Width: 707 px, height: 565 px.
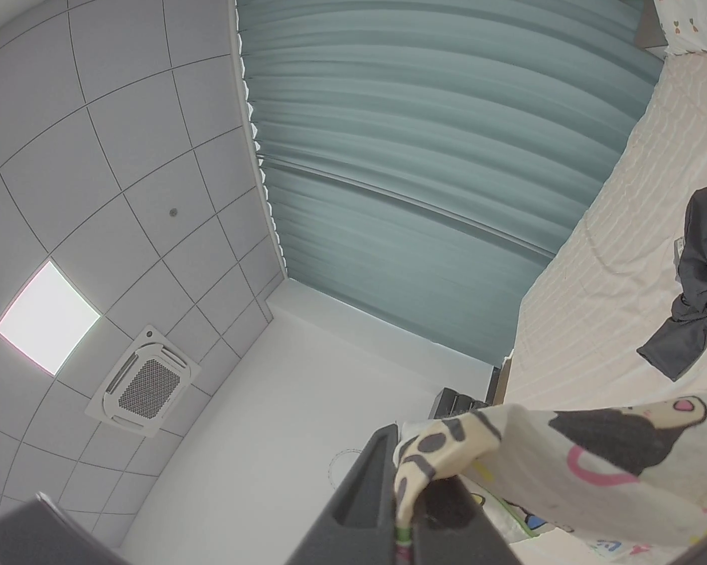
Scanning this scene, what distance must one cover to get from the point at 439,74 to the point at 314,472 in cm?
345.1

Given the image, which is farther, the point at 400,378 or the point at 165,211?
the point at 400,378

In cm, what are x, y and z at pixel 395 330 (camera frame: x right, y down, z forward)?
(48.4, 55.4, 295.2)

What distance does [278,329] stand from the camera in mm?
3451

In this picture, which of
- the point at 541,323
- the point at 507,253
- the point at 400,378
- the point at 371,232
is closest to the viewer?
the point at 541,323

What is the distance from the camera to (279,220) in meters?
2.791

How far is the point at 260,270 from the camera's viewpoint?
119.17 inches

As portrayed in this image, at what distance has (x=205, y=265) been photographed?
227.5 cm

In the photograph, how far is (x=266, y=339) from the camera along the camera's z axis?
3.371m

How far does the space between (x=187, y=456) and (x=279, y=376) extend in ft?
4.961

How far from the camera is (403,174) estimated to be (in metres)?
1.666

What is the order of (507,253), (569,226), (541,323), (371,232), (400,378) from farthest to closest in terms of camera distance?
(400,378), (371,232), (507,253), (569,226), (541,323)

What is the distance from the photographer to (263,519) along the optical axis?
6.739ft

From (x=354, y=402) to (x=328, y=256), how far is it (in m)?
1.657

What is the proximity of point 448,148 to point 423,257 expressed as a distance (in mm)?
932

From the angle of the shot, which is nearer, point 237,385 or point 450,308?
point 450,308

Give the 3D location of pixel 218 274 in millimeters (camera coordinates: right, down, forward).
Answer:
(-1335, -80, 2452)

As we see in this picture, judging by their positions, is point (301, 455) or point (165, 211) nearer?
point (165, 211)

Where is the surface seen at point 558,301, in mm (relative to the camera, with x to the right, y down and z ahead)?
(947, 82, 974)

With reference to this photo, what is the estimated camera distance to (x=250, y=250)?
2.756 meters

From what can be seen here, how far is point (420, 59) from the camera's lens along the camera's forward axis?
3.635ft

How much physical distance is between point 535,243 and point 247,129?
96.88 inches

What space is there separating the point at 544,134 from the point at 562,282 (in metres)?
0.788
